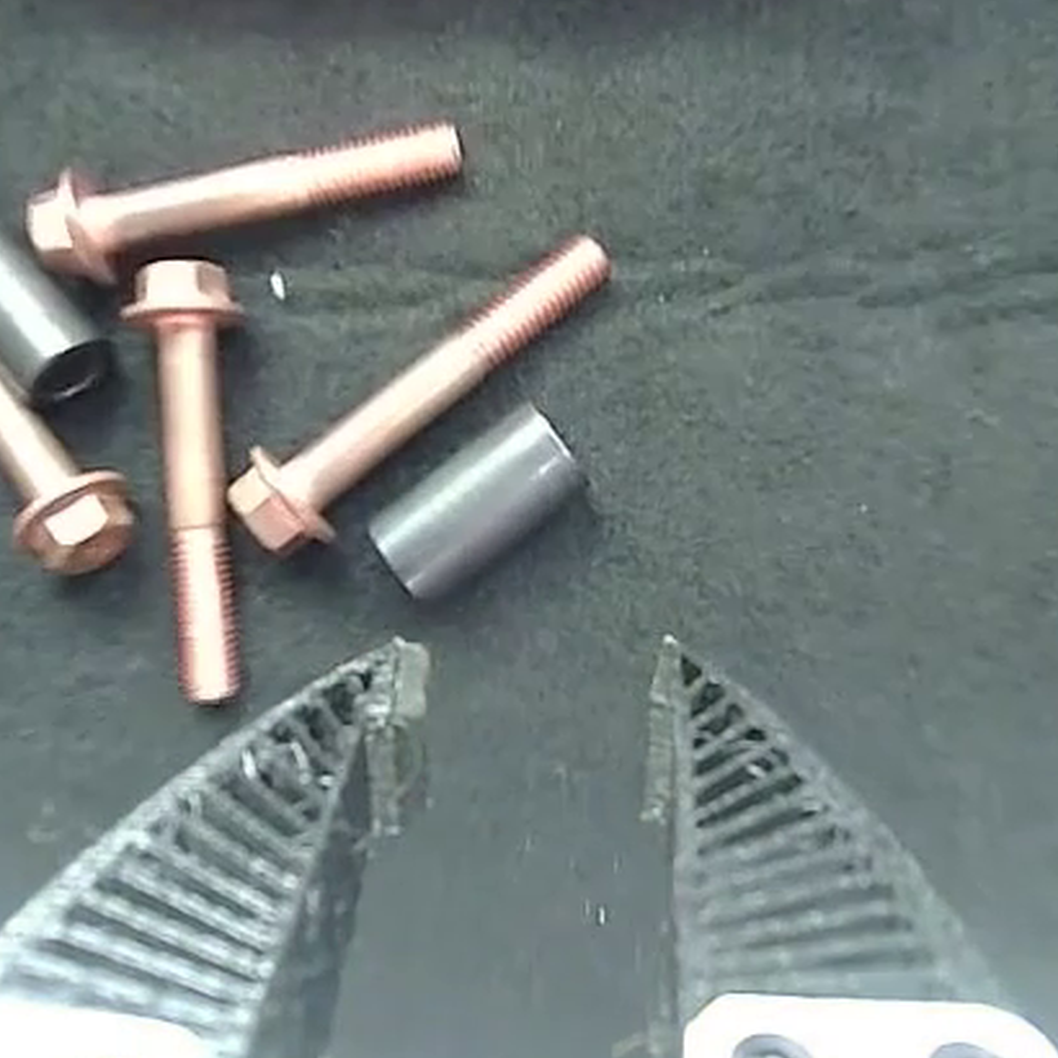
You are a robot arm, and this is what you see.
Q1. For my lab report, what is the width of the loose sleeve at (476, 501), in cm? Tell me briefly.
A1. The span of the loose sleeve at (476, 501) from edge to edge is 1.8 cm.

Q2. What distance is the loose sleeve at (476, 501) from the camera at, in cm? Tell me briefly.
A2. Along the camera's viewing axis, the loose sleeve at (476, 501) is 19.6 cm out.

